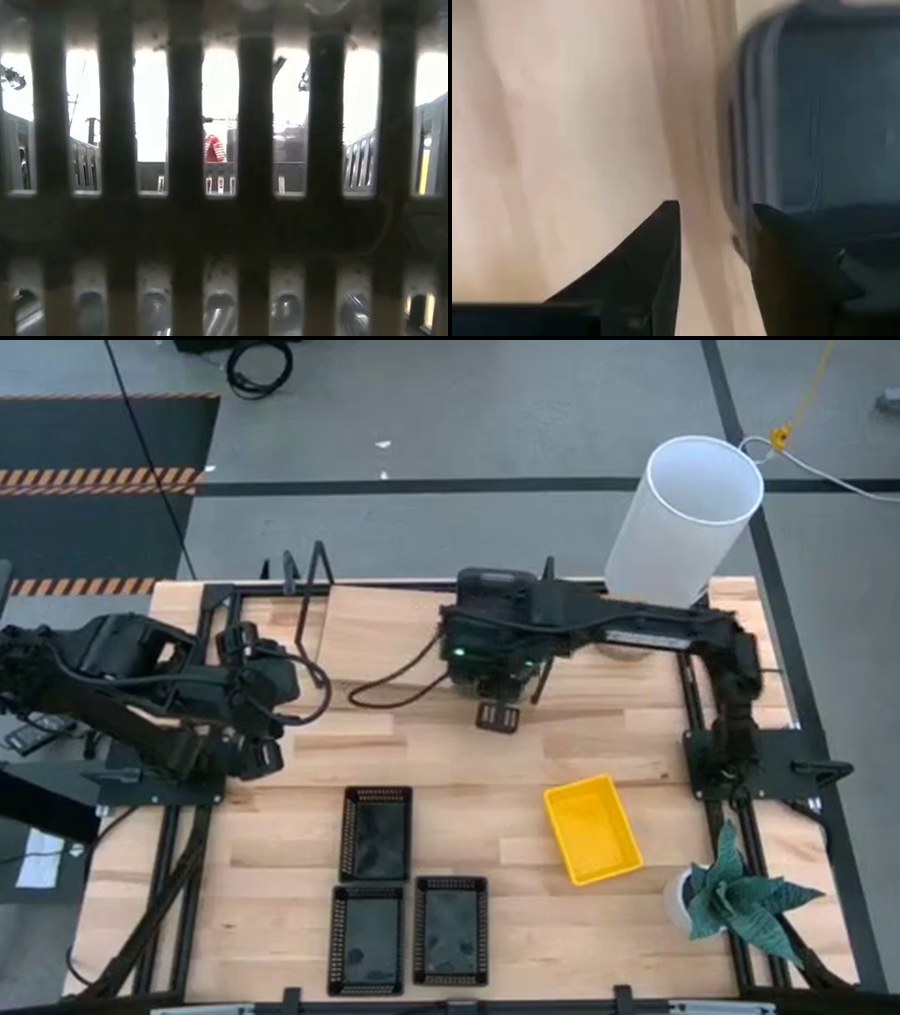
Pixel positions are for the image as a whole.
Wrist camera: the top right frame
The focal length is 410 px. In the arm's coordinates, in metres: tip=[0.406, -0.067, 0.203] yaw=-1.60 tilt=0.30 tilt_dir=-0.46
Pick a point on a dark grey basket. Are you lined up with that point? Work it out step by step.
Dark grey basket: at (873, 104)
Going straight down, the gripper lands at: (658, 144)
Offset right in the image ≈ 0.154 m
Offset up in the image ≈ 0.032 m
Image right, in the arm's axes = (cos(yaw), sin(yaw)) = (cos(-1.60), sin(-1.60)) = (-0.029, -1.000)
Image up, in the arm's axes = (-sin(yaw), cos(yaw)) = (1.000, -0.029)
Move = offset right * image right + offset up * image up = 0.154 * (-0.029, -1.000) + 0.032 * (1.000, -0.029) = (0.028, -0.155) m
Target = tip + move = (0.406, -0.067) + (0.028, -0.155) = (0.434, -0.222) m
Distance to move = sqrt(0.028^2 + (-0.155)^2) = 0.158 m
Lined up (within 0.02 m)? 0.158 >= 0.02, so no
